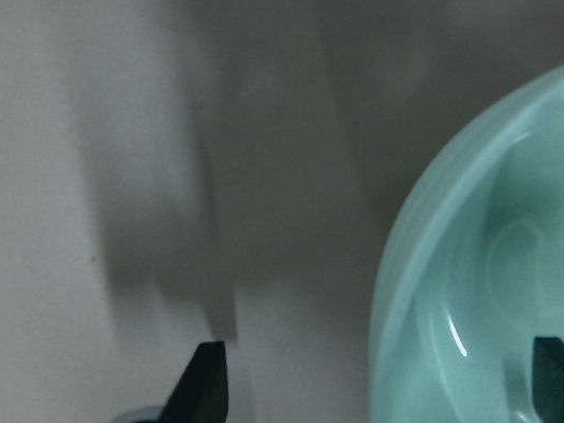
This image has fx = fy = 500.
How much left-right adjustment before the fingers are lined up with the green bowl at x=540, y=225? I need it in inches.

About 2.1in to the right.

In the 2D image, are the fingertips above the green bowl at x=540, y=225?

No.

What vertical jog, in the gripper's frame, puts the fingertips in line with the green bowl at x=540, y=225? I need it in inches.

You'd move 1.5in up.

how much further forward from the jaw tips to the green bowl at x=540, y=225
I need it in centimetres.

The green bowl at x=540, y=225: 0.8cm.

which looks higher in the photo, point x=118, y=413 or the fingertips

The fingertips are higher in the photo.

